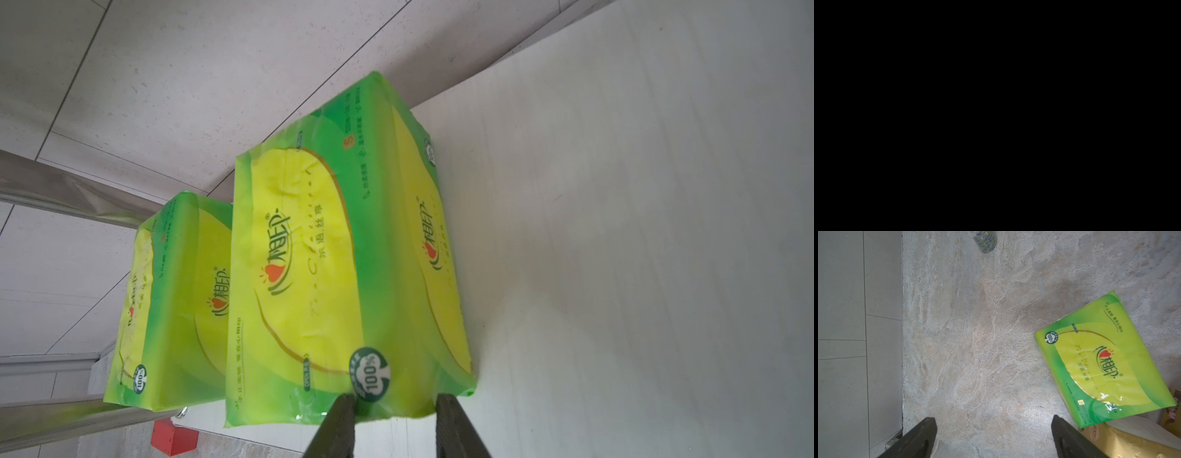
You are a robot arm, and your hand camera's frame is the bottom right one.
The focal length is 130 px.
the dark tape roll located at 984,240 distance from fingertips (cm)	25.8
